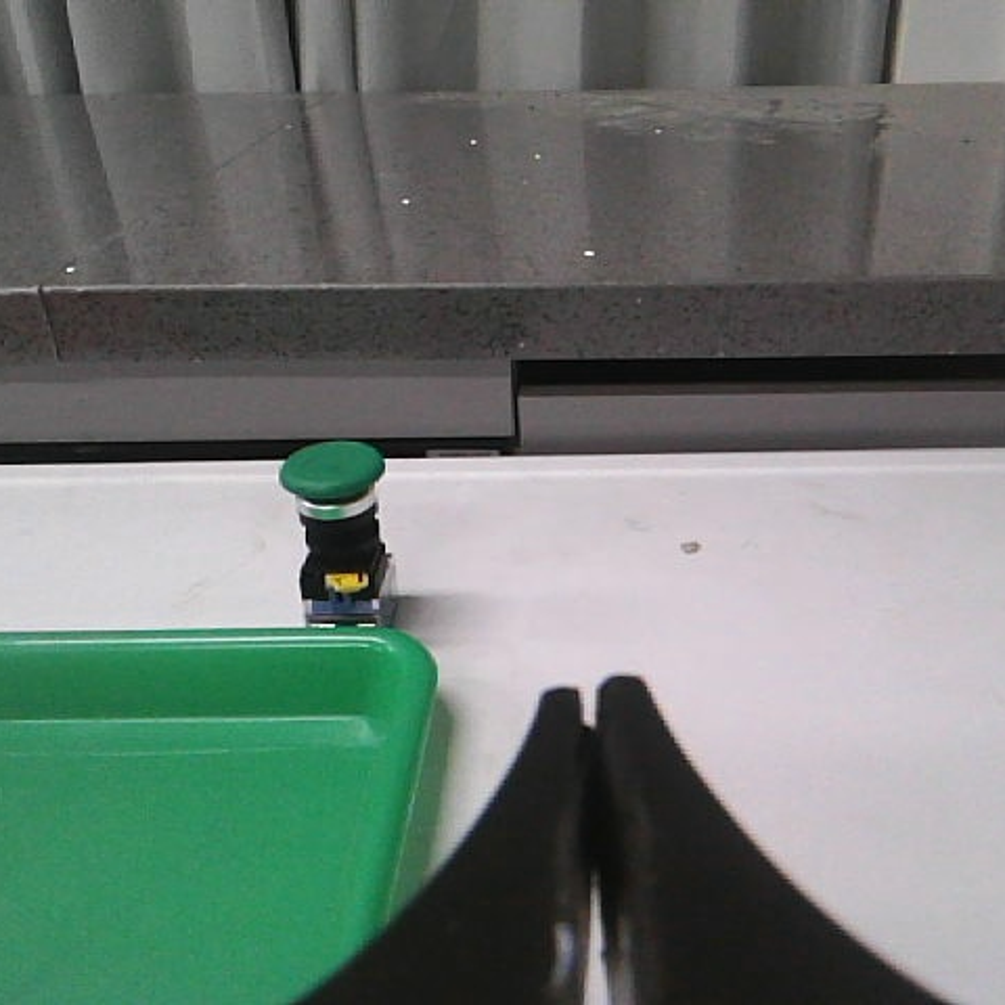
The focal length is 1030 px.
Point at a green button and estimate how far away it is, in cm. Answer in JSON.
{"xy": [342, 470], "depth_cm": 38.5}
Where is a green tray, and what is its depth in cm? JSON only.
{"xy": [164, 815], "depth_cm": 33.8}
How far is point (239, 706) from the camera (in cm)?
37.8
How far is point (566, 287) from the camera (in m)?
0.503
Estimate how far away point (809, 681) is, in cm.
39.5
